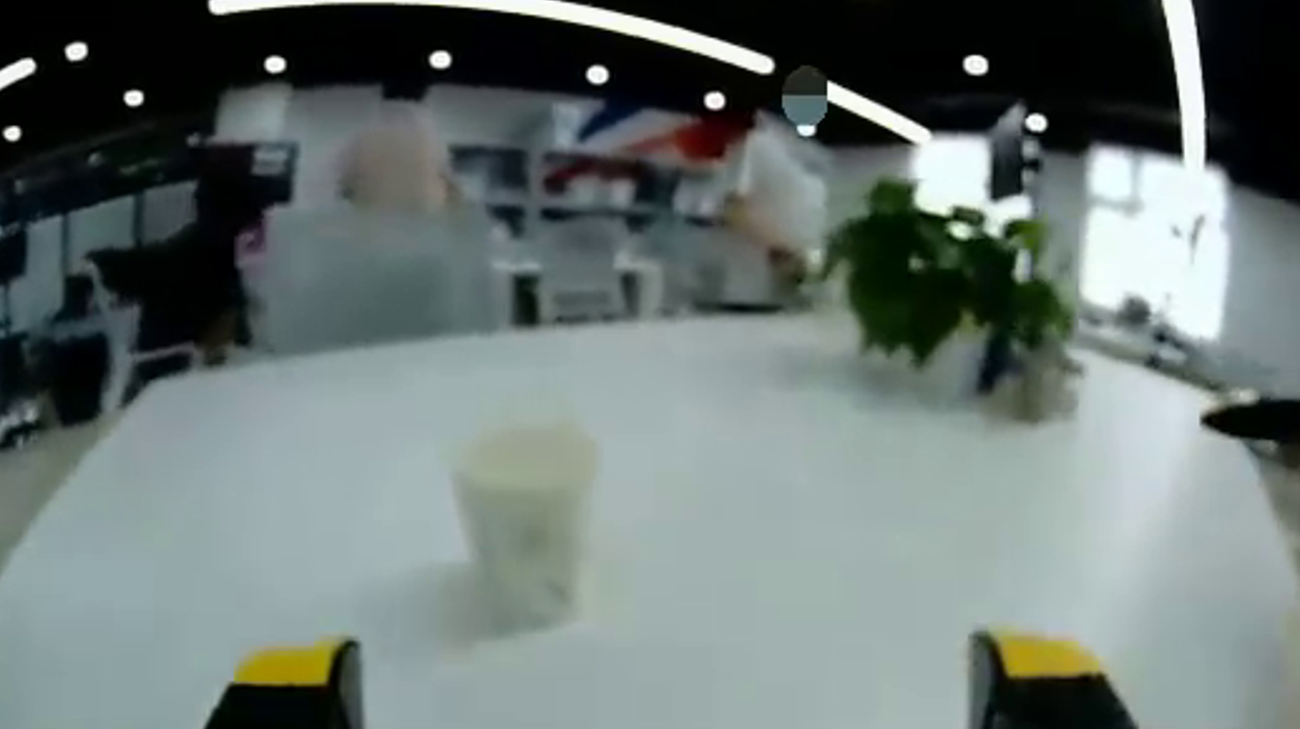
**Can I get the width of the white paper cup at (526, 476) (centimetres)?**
5.7 centimetres wide.

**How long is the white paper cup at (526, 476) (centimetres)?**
9.9 centimetres or so.

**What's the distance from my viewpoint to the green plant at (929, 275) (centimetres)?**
It's 58.3 centimetres away.

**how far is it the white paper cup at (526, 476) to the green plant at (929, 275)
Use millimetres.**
Around 568 millimetres, point to point.

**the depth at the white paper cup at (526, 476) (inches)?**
It's 9.3 inches away.

